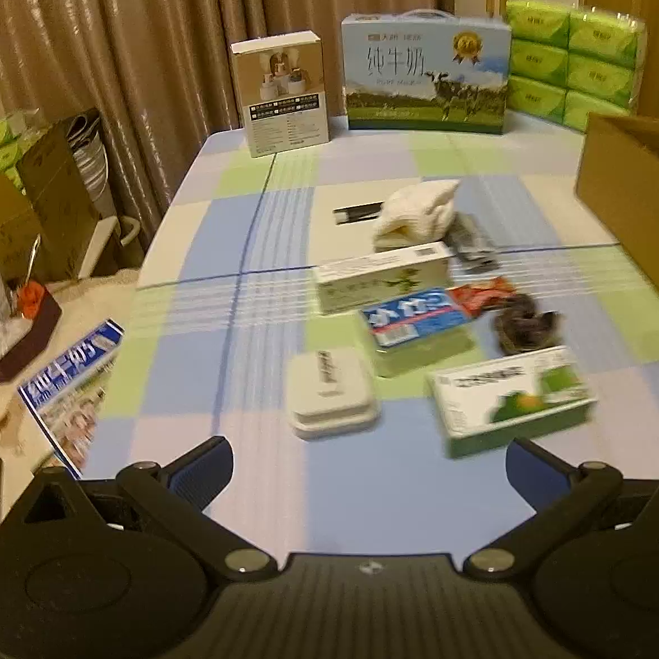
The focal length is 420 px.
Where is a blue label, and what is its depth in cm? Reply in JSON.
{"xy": [426, 312], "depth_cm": 34.2}
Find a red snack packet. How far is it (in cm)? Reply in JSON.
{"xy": [476, 297], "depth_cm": 37.7}
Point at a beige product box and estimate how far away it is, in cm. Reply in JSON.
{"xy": [280, 87], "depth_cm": 55.0}
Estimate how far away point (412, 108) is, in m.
0.641
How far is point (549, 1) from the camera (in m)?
0.556
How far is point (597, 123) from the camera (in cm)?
42.1
